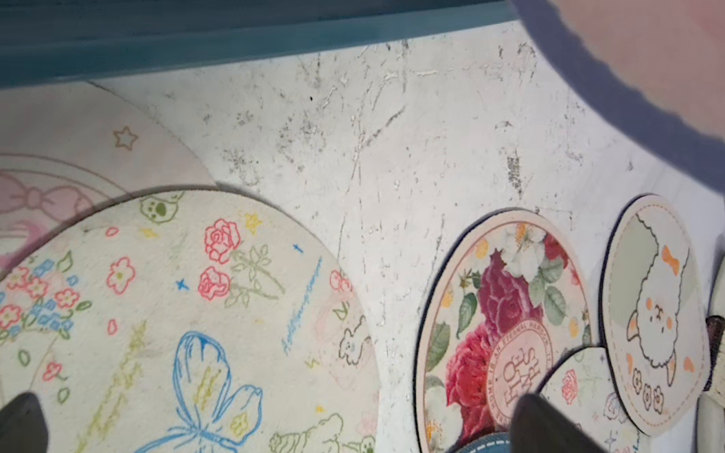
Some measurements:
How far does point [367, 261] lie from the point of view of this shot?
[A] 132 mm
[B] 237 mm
[B] 237 mm
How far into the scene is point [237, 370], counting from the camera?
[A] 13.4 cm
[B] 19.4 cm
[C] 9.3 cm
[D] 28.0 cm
[B] 19.4 cm
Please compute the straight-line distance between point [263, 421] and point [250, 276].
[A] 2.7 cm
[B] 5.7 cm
[B] 5.7 cm
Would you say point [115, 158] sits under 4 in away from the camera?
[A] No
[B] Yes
[A] No
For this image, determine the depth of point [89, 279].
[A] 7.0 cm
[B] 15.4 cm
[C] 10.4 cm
[B] 15.4 cm
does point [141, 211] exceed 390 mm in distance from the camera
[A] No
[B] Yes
[A] No
